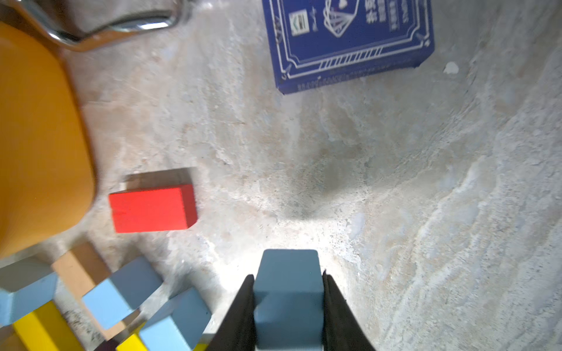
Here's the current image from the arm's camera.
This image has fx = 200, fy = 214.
Q1. Tell me the distance from the viewpoint to the matte light sky-blue cube block at pixel (x=174, y=329).
A1. Somewhere near 13.8cm.

Q2. How wide do my fingers need to spread to hold the blue cube at pixel (x=120, y=294)?
A2. Something like 2.9cm.

